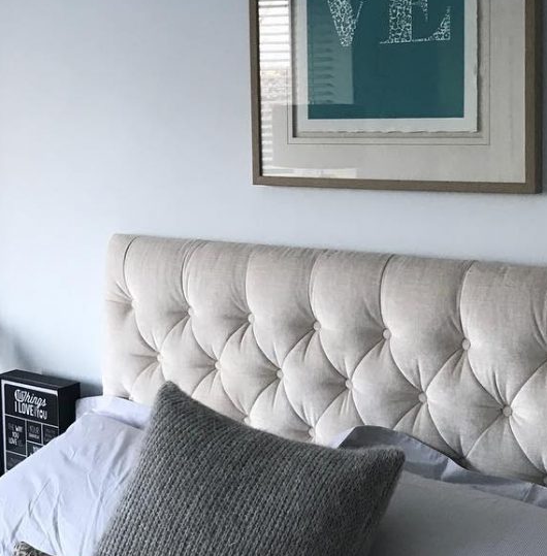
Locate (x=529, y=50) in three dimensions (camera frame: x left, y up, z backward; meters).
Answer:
(-0.49, 0.44, -2.00)

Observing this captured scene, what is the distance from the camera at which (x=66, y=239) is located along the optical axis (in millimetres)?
2792

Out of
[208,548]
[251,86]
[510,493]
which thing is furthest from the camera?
[251,86]

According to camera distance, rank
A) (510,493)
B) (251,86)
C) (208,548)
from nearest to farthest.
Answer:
(208,548), (510,493), (251,86)

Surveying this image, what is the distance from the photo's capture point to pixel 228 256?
2387mm

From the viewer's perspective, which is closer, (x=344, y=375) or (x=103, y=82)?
(x=344, y=375)

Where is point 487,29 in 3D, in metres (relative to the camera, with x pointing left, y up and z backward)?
(-0.42, 0.49, -2.05)

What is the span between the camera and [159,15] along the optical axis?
2524 mm

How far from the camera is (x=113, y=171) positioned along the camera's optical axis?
2.67 m

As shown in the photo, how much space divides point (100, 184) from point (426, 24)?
0.99 meters

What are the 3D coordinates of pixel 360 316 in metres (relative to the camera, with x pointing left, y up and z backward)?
(-0.18, -0.08, -2.17)

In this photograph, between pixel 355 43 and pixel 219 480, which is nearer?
pixel 219 480

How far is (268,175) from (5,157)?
0.88 m

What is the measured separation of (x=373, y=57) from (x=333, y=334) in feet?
1.93

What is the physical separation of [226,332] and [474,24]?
2.82 feet

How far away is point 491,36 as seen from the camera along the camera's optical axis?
2.05 m

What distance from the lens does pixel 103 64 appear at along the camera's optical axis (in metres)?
2.64

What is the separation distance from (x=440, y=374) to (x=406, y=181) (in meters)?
0.41

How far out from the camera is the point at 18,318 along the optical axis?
292 cm

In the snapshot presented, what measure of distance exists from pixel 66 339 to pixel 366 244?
946 mm

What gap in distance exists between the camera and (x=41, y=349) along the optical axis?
2877mm

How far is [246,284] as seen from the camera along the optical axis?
2.34 m

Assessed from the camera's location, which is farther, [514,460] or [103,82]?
[103,82]
